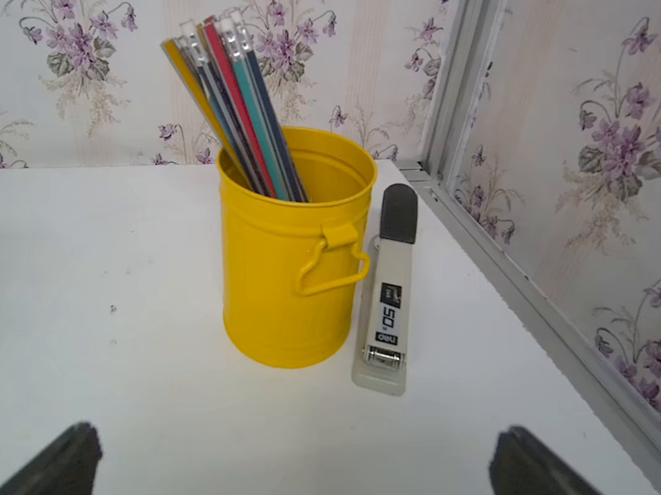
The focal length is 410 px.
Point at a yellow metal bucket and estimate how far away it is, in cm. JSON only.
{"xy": [294, 257], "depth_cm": 22.2}
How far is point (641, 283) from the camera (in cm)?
32.8
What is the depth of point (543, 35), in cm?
41.4
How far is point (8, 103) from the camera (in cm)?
45.8
